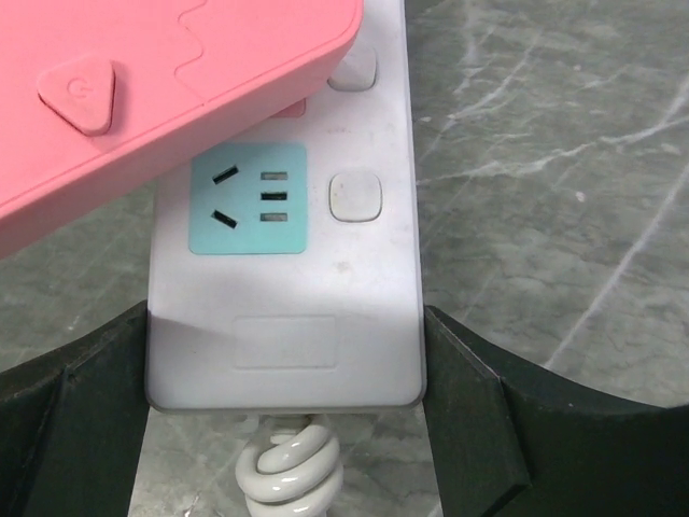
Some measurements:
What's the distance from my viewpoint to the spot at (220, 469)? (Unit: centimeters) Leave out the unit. 19.7
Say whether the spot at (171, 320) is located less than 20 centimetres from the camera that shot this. Yes
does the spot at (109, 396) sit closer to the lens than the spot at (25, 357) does Yes
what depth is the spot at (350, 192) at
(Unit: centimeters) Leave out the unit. 13.3
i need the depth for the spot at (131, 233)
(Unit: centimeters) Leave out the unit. 22.7
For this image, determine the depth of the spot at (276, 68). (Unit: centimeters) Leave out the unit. 10.5
